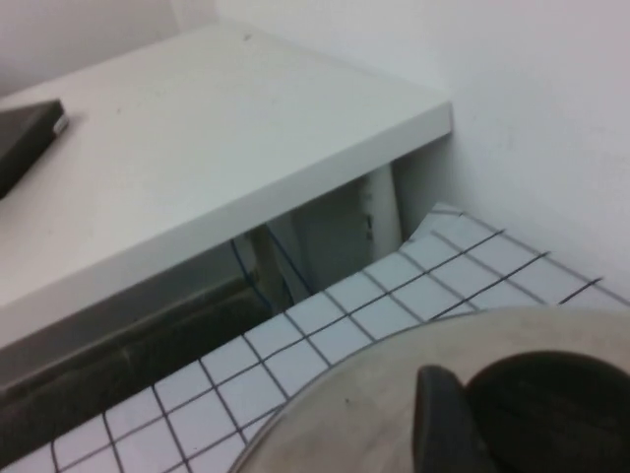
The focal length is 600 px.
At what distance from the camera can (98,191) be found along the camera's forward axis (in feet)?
1.864

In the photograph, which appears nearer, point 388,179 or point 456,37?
point 456,37

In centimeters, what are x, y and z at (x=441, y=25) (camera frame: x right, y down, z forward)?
(10.9, -19.1, 51.1)

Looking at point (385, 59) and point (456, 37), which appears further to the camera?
point (385, 59)

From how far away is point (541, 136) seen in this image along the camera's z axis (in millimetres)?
458

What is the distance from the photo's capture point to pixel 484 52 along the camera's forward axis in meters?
0.480

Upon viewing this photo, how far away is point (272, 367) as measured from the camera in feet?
1.326

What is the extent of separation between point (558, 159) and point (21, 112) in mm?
590

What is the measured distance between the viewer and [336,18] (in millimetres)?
657

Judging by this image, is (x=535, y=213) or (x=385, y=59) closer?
(x=535, y=213)

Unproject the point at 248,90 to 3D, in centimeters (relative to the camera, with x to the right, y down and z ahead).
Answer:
(-7.5, -18.5, 69.4)

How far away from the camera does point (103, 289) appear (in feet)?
1.588

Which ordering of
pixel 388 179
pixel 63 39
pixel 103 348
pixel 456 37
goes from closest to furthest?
pixel 456 37, pixel 388 179, pixel 63 39, pixel 103 348

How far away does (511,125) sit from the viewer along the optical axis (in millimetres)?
483

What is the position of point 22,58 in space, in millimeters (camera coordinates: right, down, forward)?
(-512, -336, 1060)

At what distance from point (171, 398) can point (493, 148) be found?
0.331 metres

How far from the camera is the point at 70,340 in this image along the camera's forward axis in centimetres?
134.6

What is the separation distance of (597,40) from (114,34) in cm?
95.2

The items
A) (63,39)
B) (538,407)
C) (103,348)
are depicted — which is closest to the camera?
(538,407)

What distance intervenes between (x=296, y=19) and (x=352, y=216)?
0.274 m

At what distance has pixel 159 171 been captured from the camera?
575mm

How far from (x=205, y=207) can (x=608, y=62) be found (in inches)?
12.43

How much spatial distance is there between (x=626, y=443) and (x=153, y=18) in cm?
118.7
